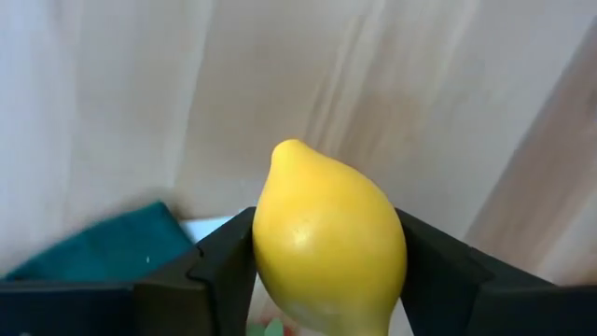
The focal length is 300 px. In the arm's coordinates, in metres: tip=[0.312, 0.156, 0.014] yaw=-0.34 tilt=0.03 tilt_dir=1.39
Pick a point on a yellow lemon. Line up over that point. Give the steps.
Yellow lemon: at (326, 246)
Where the gripper would land: (328, 223)
Offset right in the picture ≈ -0.003 m
Offset up in the picture ≈ 0.011 m, ignoring height (the point only appears below the landing spot because of the viewpoint)
Picture right, in the arm's axes = (cos(yaw), sin(yaw)) = (cos(-0.34), sin(-0.34)) = (0.943, -0.333)
Picture up, in the arm's axes = (-sin(yaw), cos(yaw)) = (0.333, 0.943)
Move = offset right × picture right + offset up × picture up = -0.003 × (0.943, -0.333) + 0.011 × (0.333, 0.943) = (0.001, 0.011) m
Target = tip + move = (0.312, 0.156) + (0.001, 0.011) = (0.313, 0.167) m
Distance to move = √(0.001² + 0.011²) = 0.011 m
Lined up already (within 0.02 m)? 0.011 < 0.02, so yes
